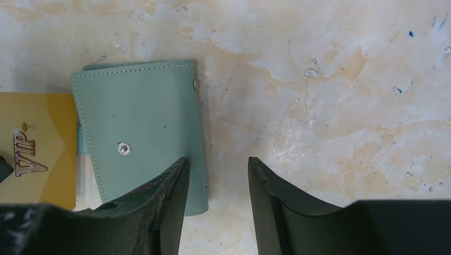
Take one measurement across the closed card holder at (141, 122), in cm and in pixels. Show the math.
Physical span: about 7.7 cm
Opposite edges: (85, 146), (201, 133)
Span in the image = sqrt((201 - 85)^2 + (146 - 133)^2) = 117 px
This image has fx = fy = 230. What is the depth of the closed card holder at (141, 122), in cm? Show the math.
Distance from the camera = focal length * physical span / span in the image = 230 * 7.7 / 117 = 15.1 cm
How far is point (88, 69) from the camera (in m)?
0.154
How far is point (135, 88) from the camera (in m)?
0.141
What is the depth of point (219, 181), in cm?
16.9
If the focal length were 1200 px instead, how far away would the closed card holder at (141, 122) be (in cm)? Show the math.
Distance from the camera = focal length * physical span / span in the image = 1200 * 7.7 / 117 = 79.0 cm
